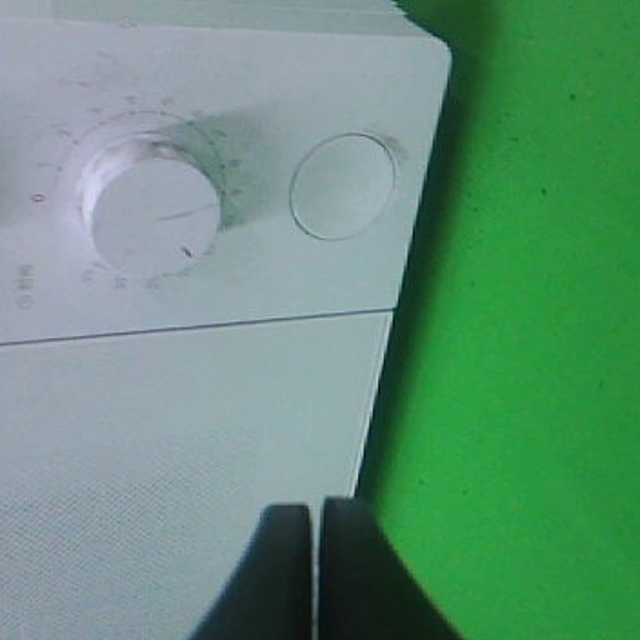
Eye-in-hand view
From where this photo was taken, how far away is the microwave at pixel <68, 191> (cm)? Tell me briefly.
The microwave at pixel <68, 191> lies at roughly 24.6 centimetres from the camera.
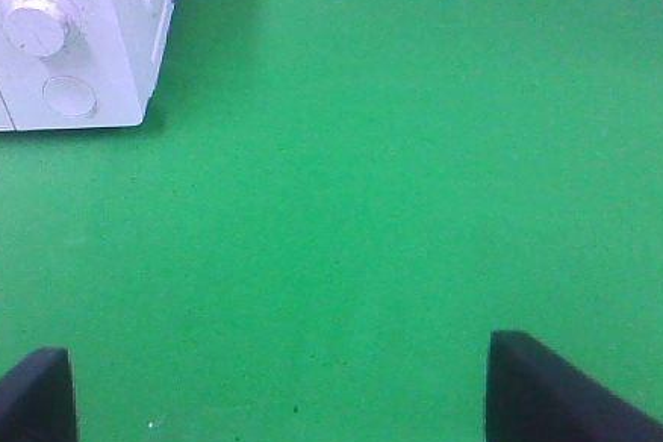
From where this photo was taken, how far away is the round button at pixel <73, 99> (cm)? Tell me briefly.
The round button at pixel <73, 99> lies at roughly 51.4 centimetres from the camera.
